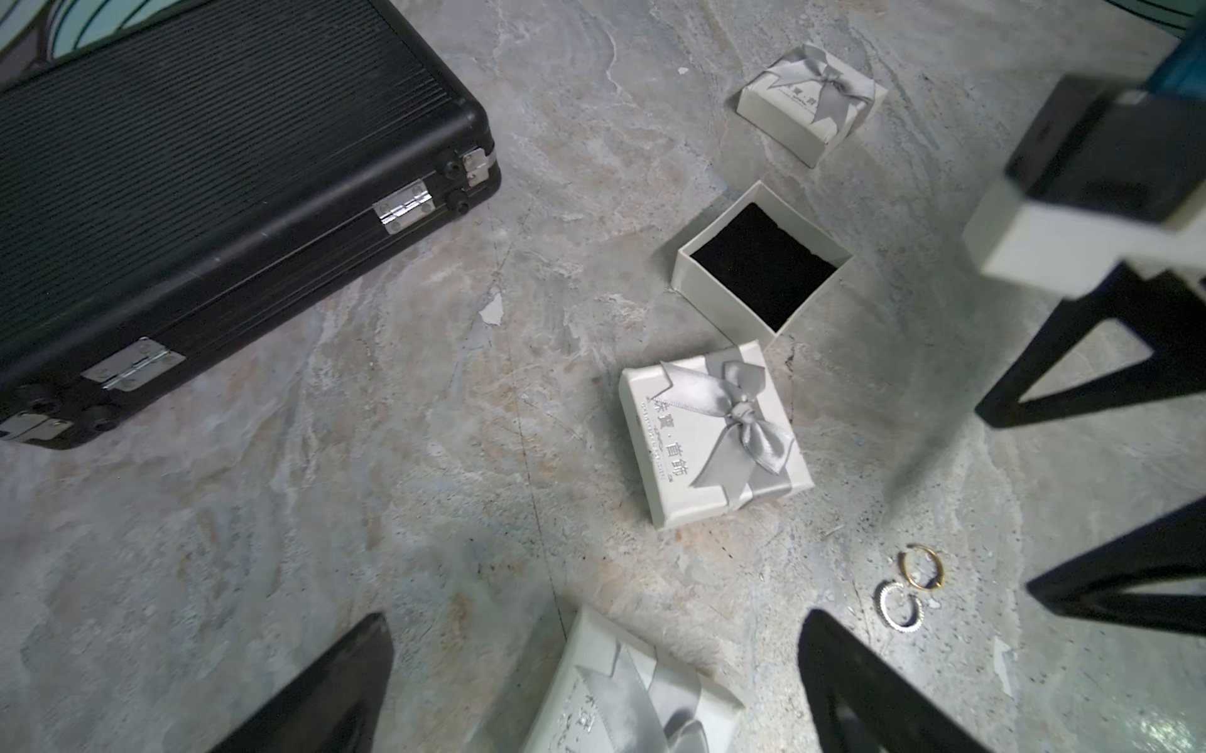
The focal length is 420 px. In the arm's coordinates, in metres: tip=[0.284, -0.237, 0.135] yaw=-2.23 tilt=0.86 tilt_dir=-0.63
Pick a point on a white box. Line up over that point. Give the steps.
White box: at (693, 280)
Spot straight below the gripper: (603, 592)
Error right in the picture: about 0.055 m
Error up in the picture: about 0.159 m
Picture right, in the arm's axes = (cos(yaw), sin(yaw)) = (cos(-2.23), sin(-2.23)) = (-0.612, -0.790)
Picture up, in the arm's axes = (-sin(yaw), cos(yaw)) = (0.790, -0.612)
Move = error right * picture right + error up * picture up = 0.055 * (-0.612, -0.790) + 0.159 * (0.790, -0.612) = (0.092, -0.141) m
Target = tip + move = (0.284, -0.237) + (0.092, -0.141) = (0.376, -0.378) m
Distance to move = sqrt(0.092^2 + (-0.141)^2) = 0.168 m
Already lined up (within 0.02 m)? 0.168 >= 0.02, so no
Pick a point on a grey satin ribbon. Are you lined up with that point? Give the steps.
Grey satin ribbon: at (801, 66)
Spot straight below the gripper: (603, 592)
Error right in the picture: about 0.148 m
Error up in the picture: about 0.328 m
Picture right, in the arm's axes = (cos(yaw), sin(yaw)) = (cos(-2.23), sin(-2.23)) = (-0.612, -0.790)
Picture up, in the arm's axes = (-sin(yaw), cos(yaw)) = (0.790, -0.612)
Move = error right * picture right + error up * picture up = 0.148 * (-0.612, -0.790) + 0.328 * (0.790, -0.612) = (0.169, -0.318) m
Target = tip + move = (0.284, -0.237) + (0.169, -0.318) = (0.453, -0.555) m
Distance to move = sqrt(0.169^2 + (-0.318)^2) = 0.360 m
Lined up (within 0.02 m)? 0.360 >= 0.02, so no
